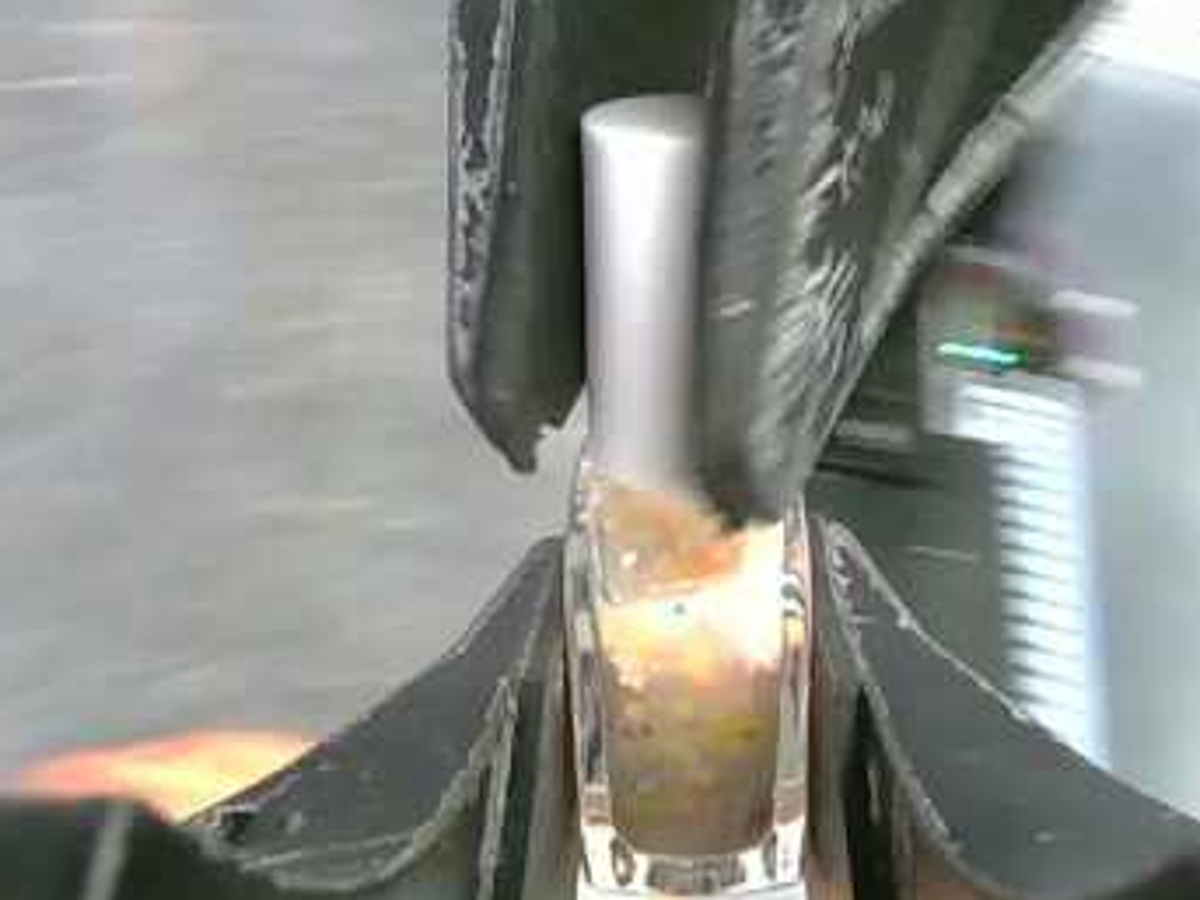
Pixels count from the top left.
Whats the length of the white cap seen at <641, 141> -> 3.1 cm
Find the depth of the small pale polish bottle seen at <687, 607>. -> 11.1 cm
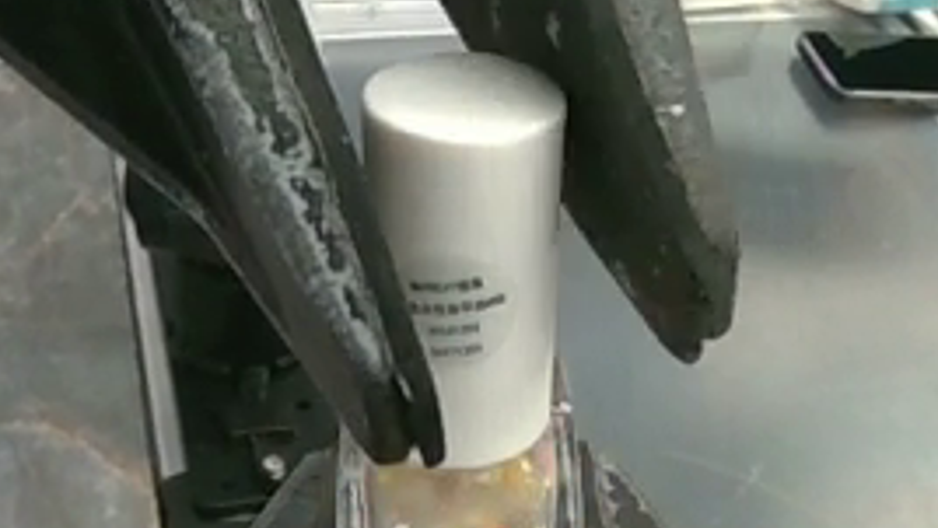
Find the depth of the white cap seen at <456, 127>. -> 9.7 cm
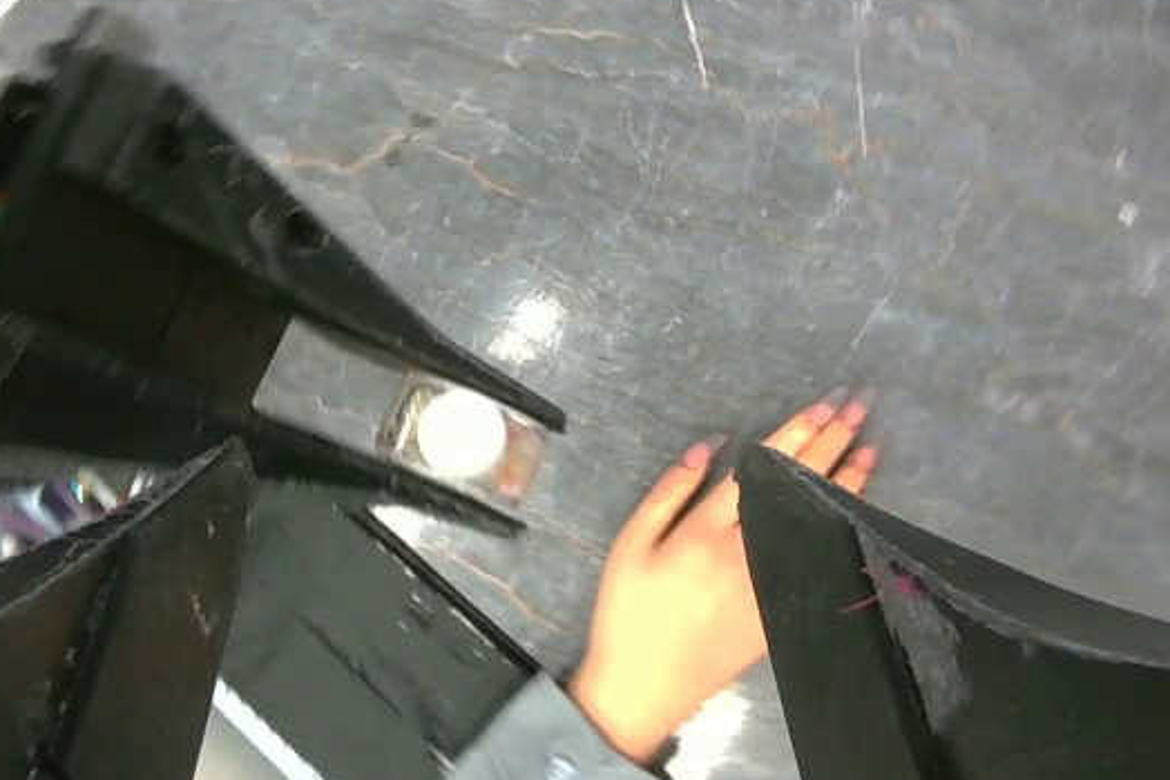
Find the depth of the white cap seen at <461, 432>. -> 18.4 cm
